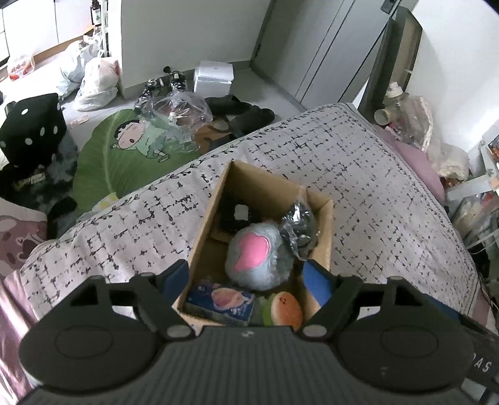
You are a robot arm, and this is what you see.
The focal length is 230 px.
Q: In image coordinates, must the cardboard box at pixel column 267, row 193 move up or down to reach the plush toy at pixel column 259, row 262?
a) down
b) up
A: a) down
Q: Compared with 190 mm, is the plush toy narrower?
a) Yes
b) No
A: a) Yes
